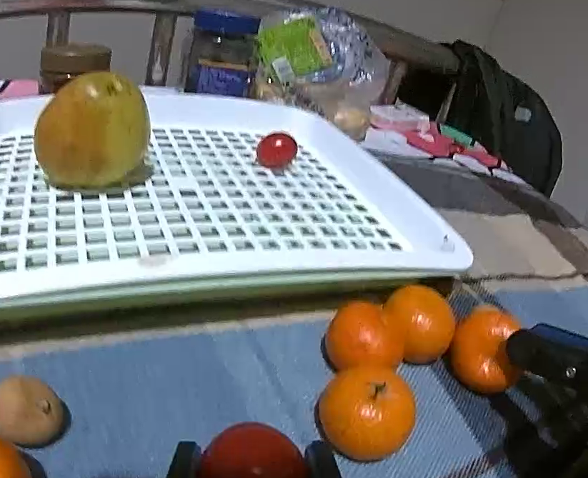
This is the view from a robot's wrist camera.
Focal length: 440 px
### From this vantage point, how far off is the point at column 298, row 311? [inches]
around 8.8 inches

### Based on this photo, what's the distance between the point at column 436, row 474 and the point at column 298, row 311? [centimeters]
around 10.6 centimeters

